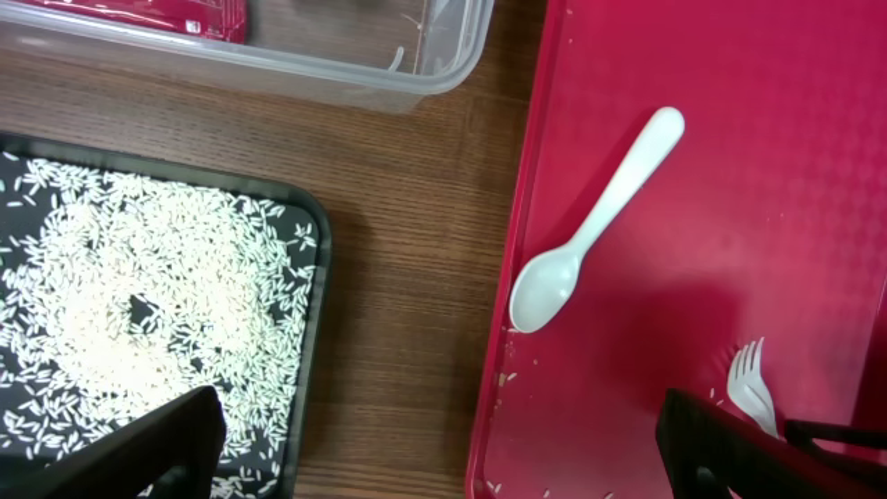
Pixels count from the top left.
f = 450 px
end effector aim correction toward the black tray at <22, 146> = Left by 7.8 inches, up by 0.9 inches.
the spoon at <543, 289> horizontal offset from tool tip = Right by 2.3 inches.
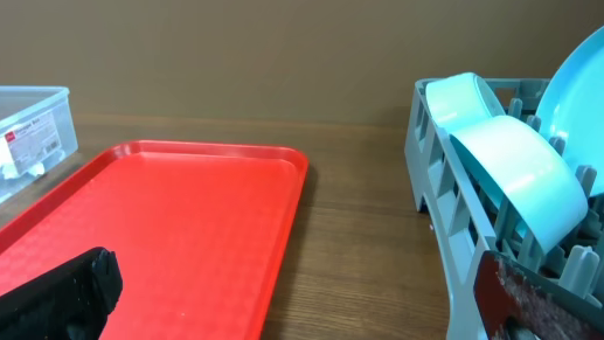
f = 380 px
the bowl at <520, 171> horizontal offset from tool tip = Right by 6.2 inches.
